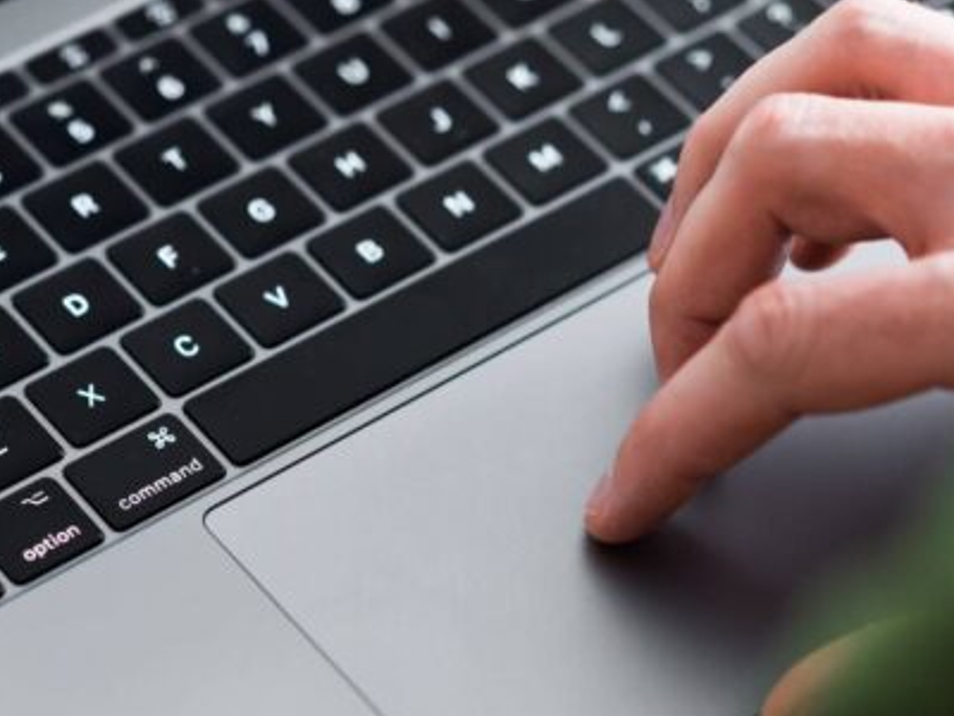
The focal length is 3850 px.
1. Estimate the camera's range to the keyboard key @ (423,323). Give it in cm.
Around 58.8 centimeters.
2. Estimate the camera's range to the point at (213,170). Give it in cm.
Around 60.7 centimeters.
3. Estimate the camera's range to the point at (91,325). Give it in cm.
Around 58.5 centimeters.
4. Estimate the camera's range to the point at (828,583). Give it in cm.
Around 55.3 centimeters.
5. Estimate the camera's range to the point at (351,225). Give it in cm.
Around 60.0 centimeters.
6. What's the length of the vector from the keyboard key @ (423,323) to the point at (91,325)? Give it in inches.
Around 2.0 inches.
